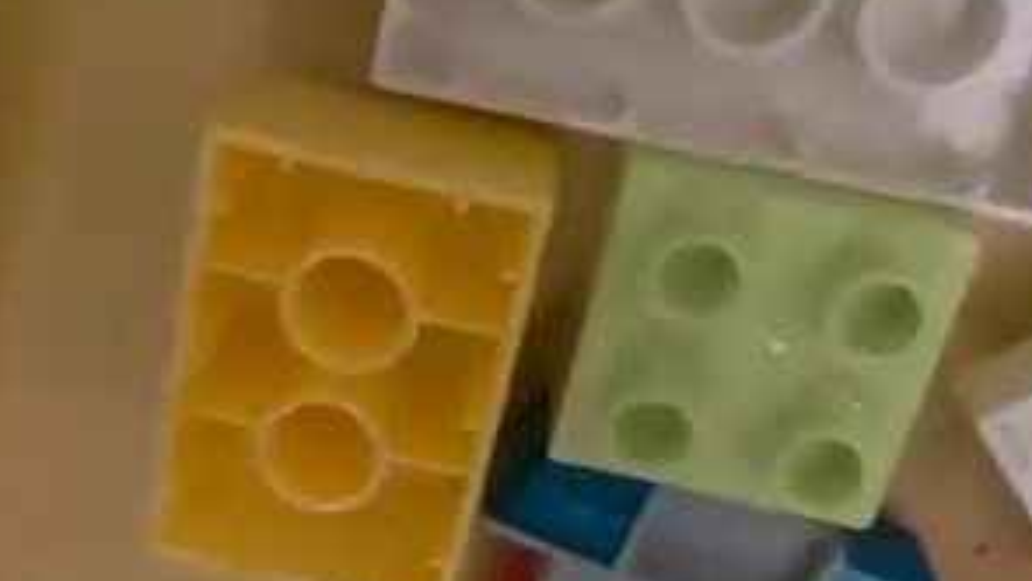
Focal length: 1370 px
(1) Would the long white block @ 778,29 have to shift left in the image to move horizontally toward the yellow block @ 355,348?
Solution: yes
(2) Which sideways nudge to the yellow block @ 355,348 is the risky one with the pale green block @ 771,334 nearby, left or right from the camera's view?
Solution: right
